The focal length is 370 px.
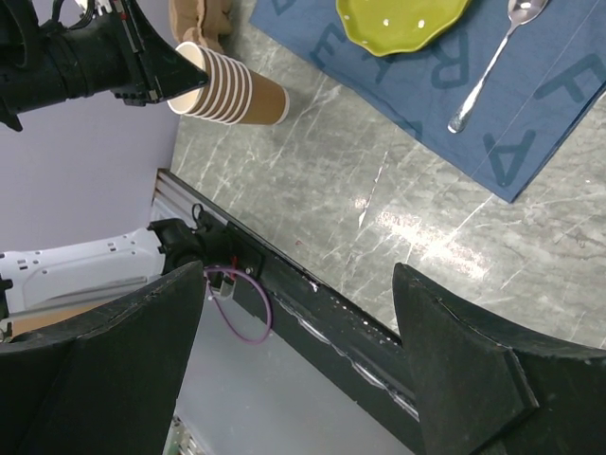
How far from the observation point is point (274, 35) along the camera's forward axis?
59.2 cm

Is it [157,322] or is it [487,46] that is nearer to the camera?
[157,322]

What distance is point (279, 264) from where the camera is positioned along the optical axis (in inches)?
24.14

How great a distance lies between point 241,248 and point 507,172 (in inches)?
17.45

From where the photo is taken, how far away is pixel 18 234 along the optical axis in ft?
2.308

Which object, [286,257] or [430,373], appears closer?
[430,373]

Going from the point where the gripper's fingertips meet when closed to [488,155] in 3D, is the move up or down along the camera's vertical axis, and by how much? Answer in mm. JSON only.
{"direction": "up", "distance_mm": 93}

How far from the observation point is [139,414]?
0.095 metres

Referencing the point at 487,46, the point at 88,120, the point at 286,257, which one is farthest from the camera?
the point at 88,120

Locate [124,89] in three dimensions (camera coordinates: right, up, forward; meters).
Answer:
(-0.192, 0.140, 0.382)

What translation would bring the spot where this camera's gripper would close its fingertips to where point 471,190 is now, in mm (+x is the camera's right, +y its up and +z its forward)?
(184, 58, 263)

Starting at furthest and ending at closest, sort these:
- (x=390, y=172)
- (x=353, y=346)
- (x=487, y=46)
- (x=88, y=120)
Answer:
(x=88, y=120) > (x=353, y=346) > (x=390, y=172) > (x=487, y=46)

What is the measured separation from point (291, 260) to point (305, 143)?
185 millimetres

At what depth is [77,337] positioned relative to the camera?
7.5 cm

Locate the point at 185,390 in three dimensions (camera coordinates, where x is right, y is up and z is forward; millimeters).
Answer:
(-281, -370, 833)

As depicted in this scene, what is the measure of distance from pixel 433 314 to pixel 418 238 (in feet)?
1.218

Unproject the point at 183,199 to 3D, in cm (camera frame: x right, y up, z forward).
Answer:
(-27.2, 5.6, 79.8)

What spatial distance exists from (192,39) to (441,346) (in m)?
0.675

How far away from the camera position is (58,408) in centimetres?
6.5

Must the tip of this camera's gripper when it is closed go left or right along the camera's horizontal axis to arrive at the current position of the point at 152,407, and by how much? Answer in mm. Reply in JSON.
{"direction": "left", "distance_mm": 38}

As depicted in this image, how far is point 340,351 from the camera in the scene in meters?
0.538

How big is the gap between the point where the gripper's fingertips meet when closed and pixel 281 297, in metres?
0.476

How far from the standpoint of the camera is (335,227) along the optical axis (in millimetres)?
539

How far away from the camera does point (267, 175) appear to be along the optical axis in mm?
626

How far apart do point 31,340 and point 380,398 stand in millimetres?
497

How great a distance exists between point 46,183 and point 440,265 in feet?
2.351

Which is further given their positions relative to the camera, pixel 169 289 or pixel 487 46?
pixel 487 46
